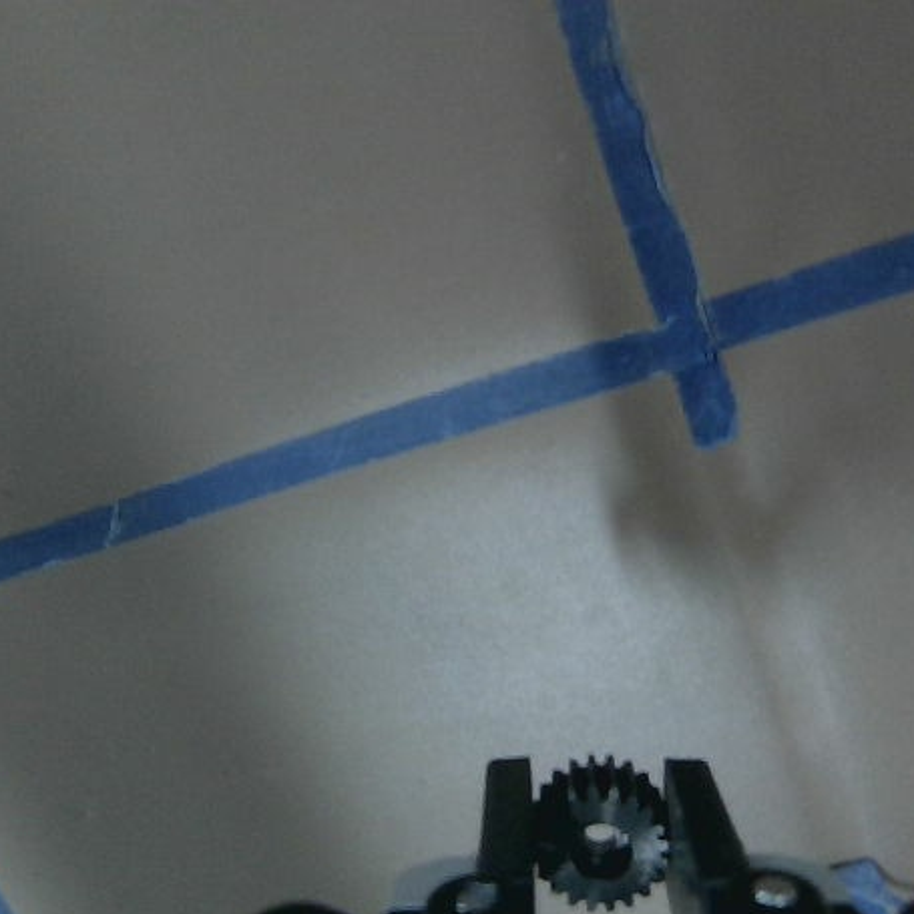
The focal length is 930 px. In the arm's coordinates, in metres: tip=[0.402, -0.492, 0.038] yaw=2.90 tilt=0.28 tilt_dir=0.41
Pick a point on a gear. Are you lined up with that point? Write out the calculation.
Gear: at (601, 814)
Spot straight below the gripper: (597, 818)
Error right in the image ~ 0.002 m
Error up in the image ~ 0.011 m
Image right, in the arm's axes = (cos(yaw), sin(yaw)) = (cos(2.90), sin(2.90)) = (-0.971, 0.239)
Image up, in the arm's axes = (-sin(yaw), cos(yaw)) = (-0.239, -0.971)
Move = error right * image right + error up * image up = 0.002 * (-0.971, 0.239) + 0.011 * (-0.239, -0.971) = (-0.005, -0.010) m
Goal = tip + move = (0.402, -0.492) + (-0.005, -0.010) = (0.397, -0.502) m
Distance to move = sqrt((-0.005)**2 + (-0.010)**2) = 0.011 m
Lined up (within 0.02 m)? 0.011 < 0.02, so yes
